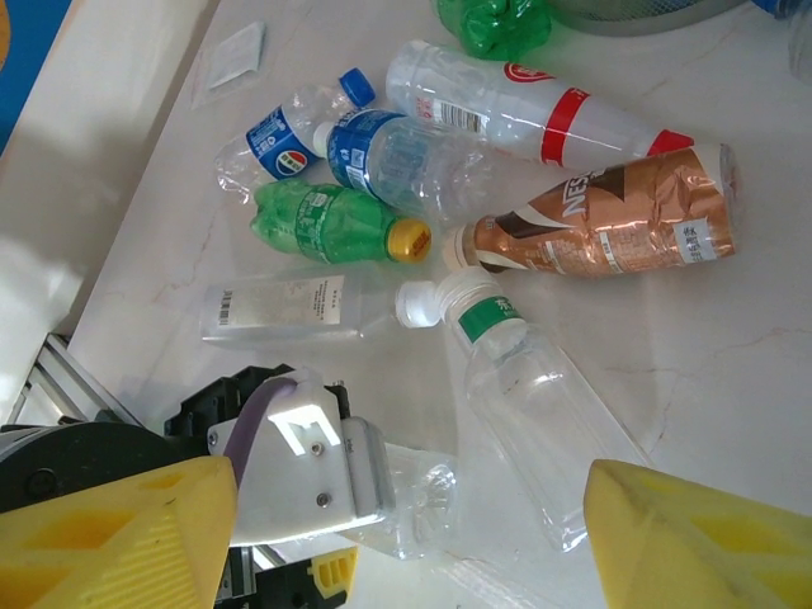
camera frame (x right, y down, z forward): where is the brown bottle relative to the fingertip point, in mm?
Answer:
(99, -74, 149)
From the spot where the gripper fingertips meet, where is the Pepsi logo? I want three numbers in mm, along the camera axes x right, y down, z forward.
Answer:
(-98, -157, 339)
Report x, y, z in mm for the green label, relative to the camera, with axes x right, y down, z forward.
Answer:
(47, 7, 281)
